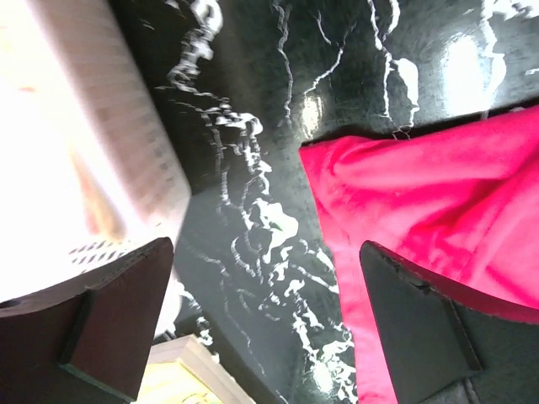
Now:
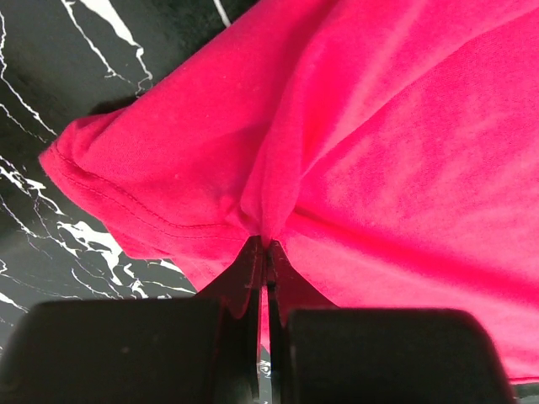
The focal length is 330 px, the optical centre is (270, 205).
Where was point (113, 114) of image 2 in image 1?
[382, 142]
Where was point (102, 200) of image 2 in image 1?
[335, 194]
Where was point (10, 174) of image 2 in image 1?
[251, 153]
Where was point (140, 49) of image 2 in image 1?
[417, 108]
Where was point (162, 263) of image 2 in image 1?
[319, 254]
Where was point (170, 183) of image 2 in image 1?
[387, 197]
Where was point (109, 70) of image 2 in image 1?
[385, 113]
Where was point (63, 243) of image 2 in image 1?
[248, 216]
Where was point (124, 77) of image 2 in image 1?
[393, 120]
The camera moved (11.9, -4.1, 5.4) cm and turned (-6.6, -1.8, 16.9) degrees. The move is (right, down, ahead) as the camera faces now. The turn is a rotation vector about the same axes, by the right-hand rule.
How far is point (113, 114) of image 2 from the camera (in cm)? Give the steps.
Same point in image 1: (382, 142)
Lens distortion: small
Without the rotation = (382, 142) rotated by (6.6, 1.8, -16.9) degrees = (368, 68)
Parallax in x = 368 - 113 = 255 px
Pixels from centre = 368 - 270 = 98 px
Depth = (focal length * move right - pixels from centre * move ahead) / parallax = (330 * 11.9 - 98 * 5.4) / 255 = (3927 - 529.2) / 255 = 3397.8 / 255 = 13.3 cm
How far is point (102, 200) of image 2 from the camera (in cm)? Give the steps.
Same point in image 1: (335, 194)
Lens distortion: small
Without the rotation = (335, 194) rotated by (6.6, 1.8, -16.9) degrees = (335, 136)
Parallax in x = 335 - 102 = 233 px
Pixels from centre = 335 - 270 = 65 px
Depth = (focal length * move right - pixels from centre * move ahead) / parallax = (330 * 11.9 - 65 * 5.4) / 233 = (3927 - 351) / 233 = 3576 / 233 = 15.3 cm
